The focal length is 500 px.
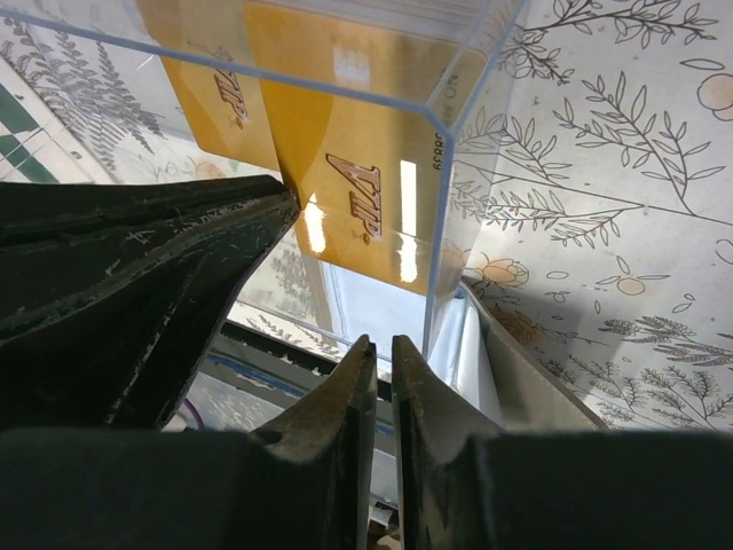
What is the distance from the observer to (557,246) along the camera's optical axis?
0.572 ft

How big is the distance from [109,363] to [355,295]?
13.1cm

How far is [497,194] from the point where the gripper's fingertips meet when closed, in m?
0.07

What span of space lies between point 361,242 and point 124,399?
0.08 metres

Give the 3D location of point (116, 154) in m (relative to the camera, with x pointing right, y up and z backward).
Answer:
(-0.127, 0.061, -0.255)

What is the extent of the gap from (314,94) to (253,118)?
7.3 cm

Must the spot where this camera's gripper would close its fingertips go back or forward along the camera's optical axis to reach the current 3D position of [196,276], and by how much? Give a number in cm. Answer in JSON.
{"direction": "back", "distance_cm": 1.9}

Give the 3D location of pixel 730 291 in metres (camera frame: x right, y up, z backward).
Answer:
(0.119, -0.005, -0.156)

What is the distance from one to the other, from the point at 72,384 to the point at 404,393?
80 millimetres

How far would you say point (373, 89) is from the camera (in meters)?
0.11

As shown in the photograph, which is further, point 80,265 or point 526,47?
point 526,47

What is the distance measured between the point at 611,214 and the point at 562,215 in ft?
0.05

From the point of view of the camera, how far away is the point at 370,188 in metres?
0.13

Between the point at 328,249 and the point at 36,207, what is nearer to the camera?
the point at 36,207

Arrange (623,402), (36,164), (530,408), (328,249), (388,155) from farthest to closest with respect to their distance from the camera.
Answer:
(36,164) → (623,402) → (530,408) → (328,249) → (388,155)

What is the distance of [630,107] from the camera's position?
12.6 centimetres

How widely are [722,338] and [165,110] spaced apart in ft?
0.77

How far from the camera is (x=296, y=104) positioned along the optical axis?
122mm

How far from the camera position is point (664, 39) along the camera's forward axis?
110mm

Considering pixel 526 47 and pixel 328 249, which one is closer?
pixel 526 47

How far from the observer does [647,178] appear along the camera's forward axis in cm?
13.9

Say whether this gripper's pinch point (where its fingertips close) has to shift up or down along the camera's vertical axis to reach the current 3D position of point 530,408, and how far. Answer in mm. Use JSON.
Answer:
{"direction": "down", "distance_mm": 37}

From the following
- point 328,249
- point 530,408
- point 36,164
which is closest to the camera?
point 328,249

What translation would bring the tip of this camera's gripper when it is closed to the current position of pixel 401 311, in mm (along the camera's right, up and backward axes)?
(12, 3, -86)

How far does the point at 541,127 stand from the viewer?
5.57 inches

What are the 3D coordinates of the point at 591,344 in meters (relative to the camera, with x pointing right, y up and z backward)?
(0.097, -0.030, -0.208)

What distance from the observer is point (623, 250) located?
0.16 m
